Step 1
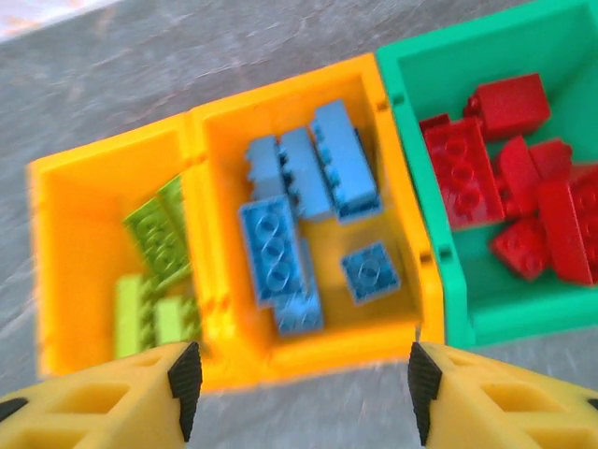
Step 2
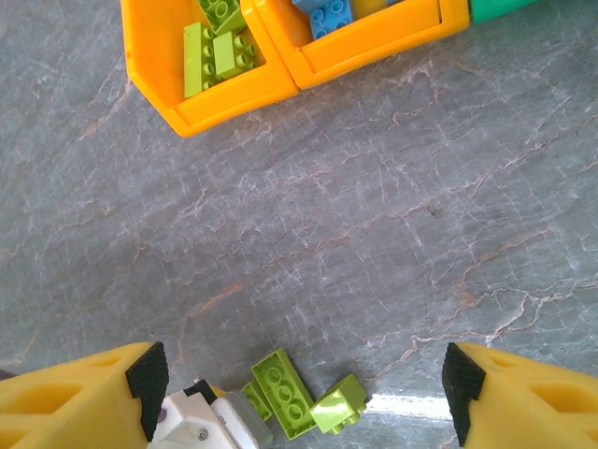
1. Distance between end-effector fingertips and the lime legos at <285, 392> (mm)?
around 229 mm
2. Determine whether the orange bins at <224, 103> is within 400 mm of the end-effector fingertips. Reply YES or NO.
YES
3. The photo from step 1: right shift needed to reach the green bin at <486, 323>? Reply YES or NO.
YES
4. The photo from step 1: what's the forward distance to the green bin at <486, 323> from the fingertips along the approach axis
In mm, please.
around 92 mm
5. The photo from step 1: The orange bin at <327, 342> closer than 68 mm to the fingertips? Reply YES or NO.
NO
